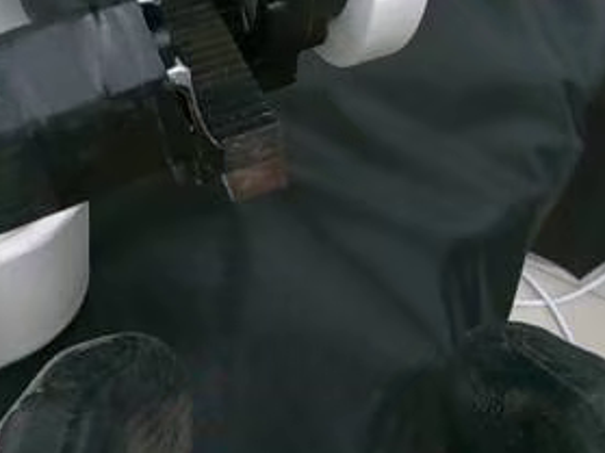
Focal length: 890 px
**Question:** From where this photo was taken, how far away is the spot at (x=365, y=22) (cm)?
**Answer:** 13.2

**Question:** From where this photo was taken, how far away is the spot at (x=367, y=185) (cm)?
**Answer:** 23.0

**Question:** From where this photo was taken, how far away is the spot at (x=556, y=311) (cm)?
**Answer:** 105.6

